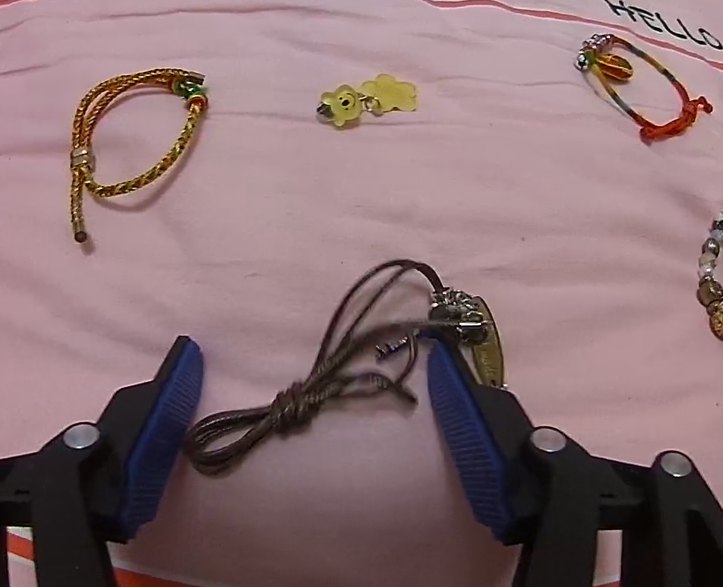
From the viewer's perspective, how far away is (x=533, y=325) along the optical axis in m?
0.122

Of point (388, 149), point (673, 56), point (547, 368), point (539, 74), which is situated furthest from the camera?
point (673, 56)

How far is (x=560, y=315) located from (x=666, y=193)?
0.256 feet

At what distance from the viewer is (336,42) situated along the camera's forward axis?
0.166m

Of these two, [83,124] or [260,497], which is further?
[83,124]

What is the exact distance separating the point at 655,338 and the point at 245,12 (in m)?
0.202

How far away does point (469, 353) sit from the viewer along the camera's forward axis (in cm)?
11.6

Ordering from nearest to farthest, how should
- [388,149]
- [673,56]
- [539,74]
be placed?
1. [388,149]
2. [539,74]
3. [673,56]

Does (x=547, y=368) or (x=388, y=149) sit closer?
(x=547, y=368)

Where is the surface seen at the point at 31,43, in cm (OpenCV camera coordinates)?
(-15.6, -11.4, 15.5)

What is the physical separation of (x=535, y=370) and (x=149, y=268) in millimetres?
107

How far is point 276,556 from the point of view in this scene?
0.094 m

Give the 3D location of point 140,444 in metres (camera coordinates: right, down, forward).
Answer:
(-0.039, 0.029, 0.075)

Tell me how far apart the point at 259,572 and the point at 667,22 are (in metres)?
0.344

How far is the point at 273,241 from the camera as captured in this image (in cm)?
12.6

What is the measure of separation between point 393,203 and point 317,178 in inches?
0.94

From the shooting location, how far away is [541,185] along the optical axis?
143 millimetres

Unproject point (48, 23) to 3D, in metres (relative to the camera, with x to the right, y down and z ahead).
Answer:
(-0.153, -0.129, 0.162)

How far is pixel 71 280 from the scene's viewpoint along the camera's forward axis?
11.4 cm

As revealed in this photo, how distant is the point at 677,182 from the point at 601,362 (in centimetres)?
9.1

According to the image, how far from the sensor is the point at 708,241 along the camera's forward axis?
14.0 centimetres

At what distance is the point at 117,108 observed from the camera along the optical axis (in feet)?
0.463

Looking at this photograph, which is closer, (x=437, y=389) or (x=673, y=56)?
(x=437, y=389)
